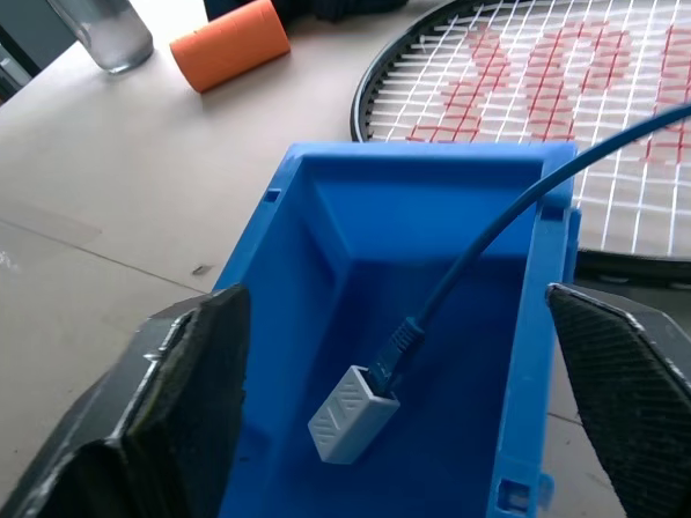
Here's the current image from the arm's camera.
<question>What's the front-to-back distance from the white coupler at (352, 414) to the bin at (316, 322), relative to the camera? Answer in a sentence.</question>
<answer>Behind the white coupler at (352, 414), at a greater camera distance, sits the bin at (316, 322), by 1.9 inches.</answer>
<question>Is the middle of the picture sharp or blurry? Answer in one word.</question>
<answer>Sharp</answer>
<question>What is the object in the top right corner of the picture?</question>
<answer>It is a racket with white strings and a red pattern on them.</answer>
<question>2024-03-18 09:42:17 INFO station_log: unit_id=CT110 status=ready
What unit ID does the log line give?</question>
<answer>The unit ID is CT110.</answer>
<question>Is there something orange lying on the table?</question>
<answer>Yes, an orange cylindrical object is lying near the top of the picture.</answer>
